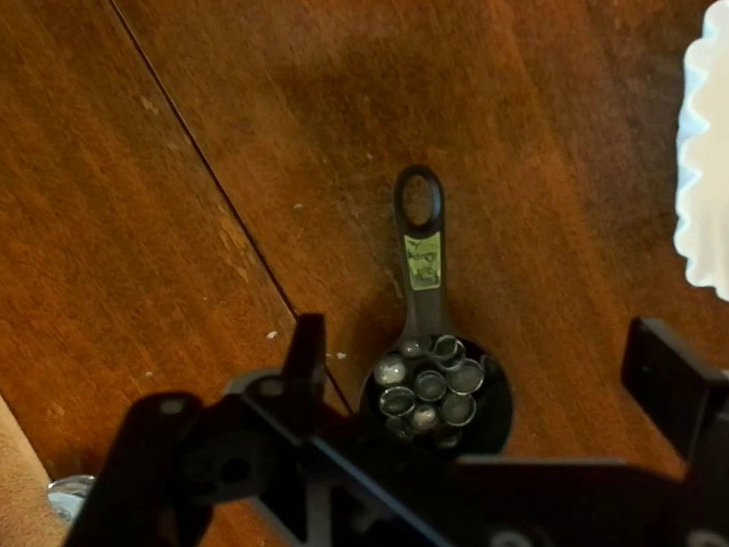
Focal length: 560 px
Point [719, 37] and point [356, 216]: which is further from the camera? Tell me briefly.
That would be point [356, 216].
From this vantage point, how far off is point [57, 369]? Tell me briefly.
Looks like 12.0 in.
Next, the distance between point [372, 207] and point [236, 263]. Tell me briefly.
About 3.0 in.
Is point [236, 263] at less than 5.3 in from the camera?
No
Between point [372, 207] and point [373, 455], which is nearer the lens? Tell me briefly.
Looks like point [373, 455].
